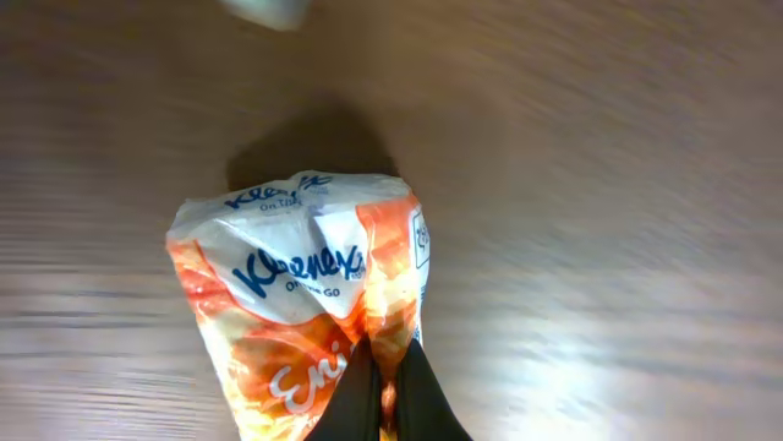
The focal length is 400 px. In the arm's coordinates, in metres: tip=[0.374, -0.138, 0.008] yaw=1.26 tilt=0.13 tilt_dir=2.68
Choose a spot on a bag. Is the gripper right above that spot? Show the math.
Bag: at (300, 251)
Spot straight below the gripper: (388, 320)
Offset right in the image ≈ -0.018 m
Offset up in the image ≈ 0.030 m
Image right, in the arm's axes = (cos(yaw), sin(yaw)) = (cos(1.26), sin(1.26)) = (0.306, 0.952)
Image up, in the arm's axes = (-sin(yaw), cos(yaw)) = (-0.952, 0.306)
Move = offset right × image right + offset up × image up = -0.018 × (0.306, 0.952) + 0.030 × (-0.952, 0.306) = (-0.034, -0.008) m
New position = tip + move = (0.374, -0.138) + (-0.034, -0.008) = (0.340, -0.146) m
Distance to move = √((-0.034)² + (-0.008)²) = 0.035 m
Lined up (within 0.02 m)? 0.035 ≥ 0.02, so no
